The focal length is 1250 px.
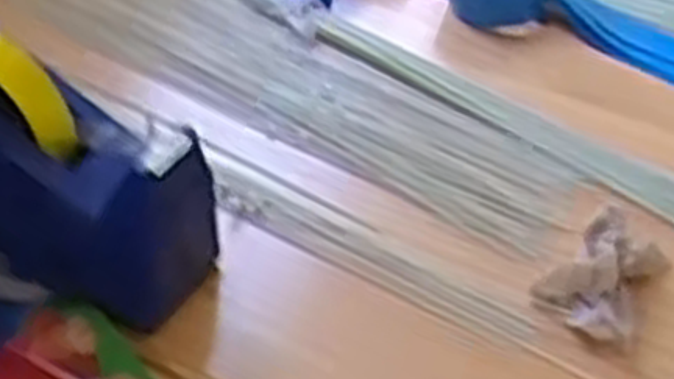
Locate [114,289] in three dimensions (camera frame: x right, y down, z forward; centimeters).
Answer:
(-11.3, 5.1, 62.7)

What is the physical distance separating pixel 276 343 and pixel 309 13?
0.291 meters

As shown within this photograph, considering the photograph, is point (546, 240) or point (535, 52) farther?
point (535, 52)

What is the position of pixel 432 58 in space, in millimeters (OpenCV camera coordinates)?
(63, -86, 822)

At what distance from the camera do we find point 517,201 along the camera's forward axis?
0.724m

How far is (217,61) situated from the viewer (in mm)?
822

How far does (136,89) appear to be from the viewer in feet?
2.619

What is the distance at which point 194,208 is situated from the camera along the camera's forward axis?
2.101 ft

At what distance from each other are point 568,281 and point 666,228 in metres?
0.082

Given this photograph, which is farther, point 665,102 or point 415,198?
point 665,102

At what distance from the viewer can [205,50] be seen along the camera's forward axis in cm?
82.9

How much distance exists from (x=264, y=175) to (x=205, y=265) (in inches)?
3.63

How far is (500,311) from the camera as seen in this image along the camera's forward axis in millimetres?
661

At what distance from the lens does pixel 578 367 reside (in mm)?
629

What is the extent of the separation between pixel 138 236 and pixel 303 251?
0.112m

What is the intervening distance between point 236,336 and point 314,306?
1.79 inches

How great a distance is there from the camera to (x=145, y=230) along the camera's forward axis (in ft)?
1.998

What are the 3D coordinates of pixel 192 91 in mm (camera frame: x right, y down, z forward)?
(-92, -63, 794)

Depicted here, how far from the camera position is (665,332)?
0.651 metres

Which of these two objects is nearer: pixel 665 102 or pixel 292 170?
pixel 292 170

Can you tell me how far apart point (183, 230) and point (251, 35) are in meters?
0.245
